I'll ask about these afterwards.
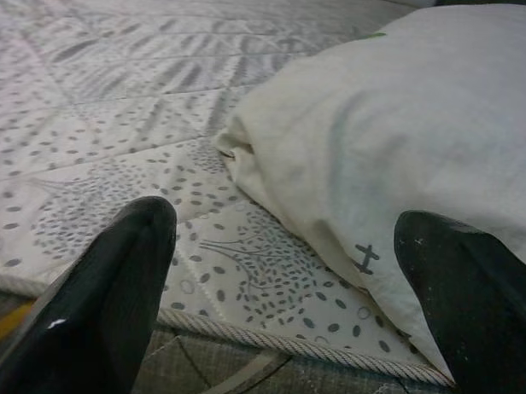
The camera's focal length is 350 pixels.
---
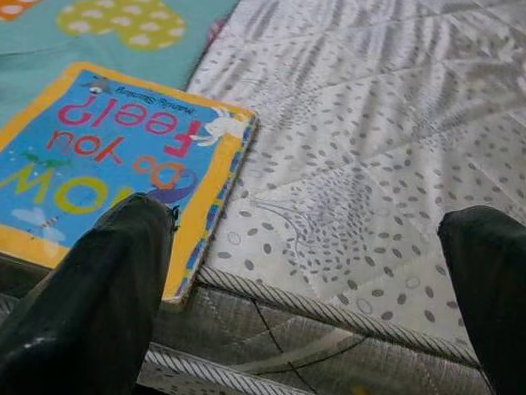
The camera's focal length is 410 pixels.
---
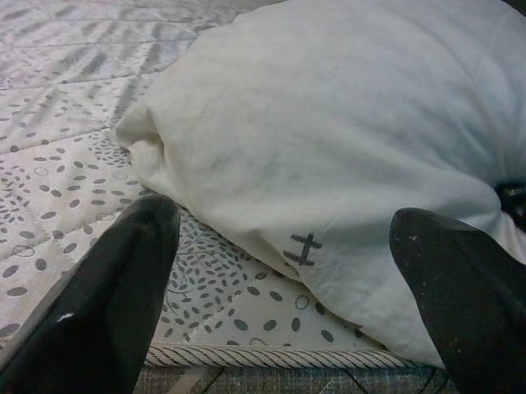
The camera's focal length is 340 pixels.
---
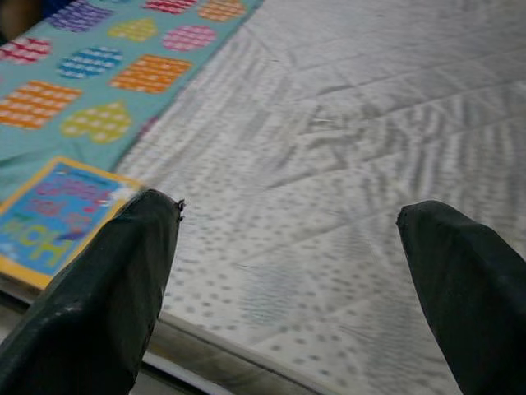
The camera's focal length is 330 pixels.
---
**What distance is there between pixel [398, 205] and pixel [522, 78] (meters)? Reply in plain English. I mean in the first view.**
Straight-line distance, pixel [398, 205] to pixel [522, 78]: 0.121 m.

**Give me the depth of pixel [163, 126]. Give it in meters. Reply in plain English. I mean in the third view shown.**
From where the picture was taken, pixel [163, 126] is about 0.228 m away.

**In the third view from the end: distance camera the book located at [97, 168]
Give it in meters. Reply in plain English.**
Measured from the camera, the book located at [97, 168] is 0.289 m away.

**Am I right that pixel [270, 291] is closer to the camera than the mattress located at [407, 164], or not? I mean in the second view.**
yes

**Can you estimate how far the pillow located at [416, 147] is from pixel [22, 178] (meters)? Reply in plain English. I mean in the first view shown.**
A string stretched from pixel [22, 178] to the pillow located at [416, 147] would measure 0.299 m.

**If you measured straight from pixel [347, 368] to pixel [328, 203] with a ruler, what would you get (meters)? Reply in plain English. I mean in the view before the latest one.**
The segment joining pixel [347, 368] and pixel [328, 203] has a length of 0.098 m.

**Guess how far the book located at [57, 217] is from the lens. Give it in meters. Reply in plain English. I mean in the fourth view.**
As far as I can tell, the book located at [57, 217] is 0.467 m from the camera.

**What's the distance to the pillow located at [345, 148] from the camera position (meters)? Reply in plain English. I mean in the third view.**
The pillow located at [345, 148] lies at roughly 0.176 m from the camera.

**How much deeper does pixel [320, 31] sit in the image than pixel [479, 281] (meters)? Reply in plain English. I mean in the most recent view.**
Pixel [320, 31] is farther from the camera than pixel [479, 281] by 0.767 m.

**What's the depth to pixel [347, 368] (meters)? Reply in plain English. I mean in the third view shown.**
In camera coordinates, pixel [347, 368] has a depth of 0.193 m.

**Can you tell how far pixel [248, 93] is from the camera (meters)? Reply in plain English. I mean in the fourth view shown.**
Pixel [248, 93] sits 0.666 m from the camera.

